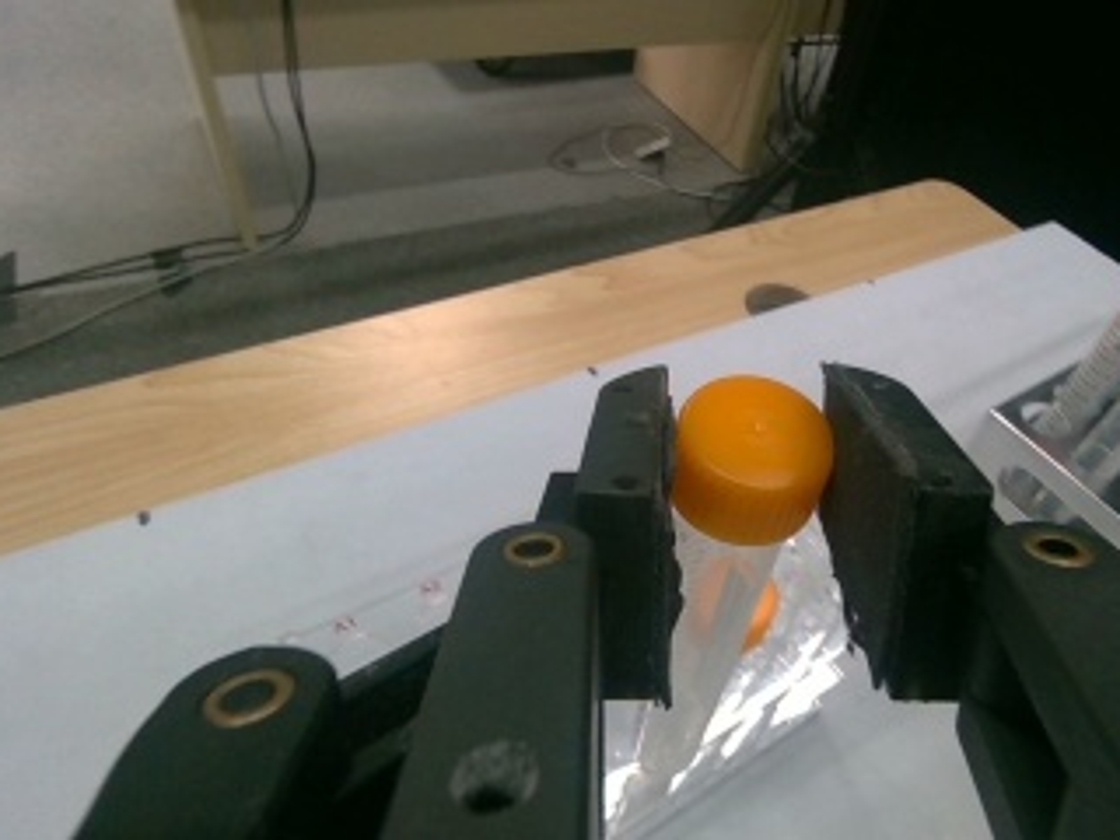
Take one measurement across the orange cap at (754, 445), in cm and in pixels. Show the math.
True span ≈ 2.4 cm
Edges: (747, 545), (759, 381)
Span in pixels = √((759 − 747)² + (545 − 381)²) = 164 px
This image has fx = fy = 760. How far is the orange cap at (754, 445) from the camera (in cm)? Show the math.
Distance from the camera = focal length × true span ÷ span in pixels = 760 × 2.4 ÷ 164 = 11.1 cm
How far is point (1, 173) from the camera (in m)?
1.543
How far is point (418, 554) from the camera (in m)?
0.301
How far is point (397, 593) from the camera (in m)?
0.288
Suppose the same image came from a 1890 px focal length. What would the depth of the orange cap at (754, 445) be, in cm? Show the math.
Distance from the camera = focal length × true span ÷ span in pixels = 1890 × 2.4 ÷ 164 = 27.7 cm
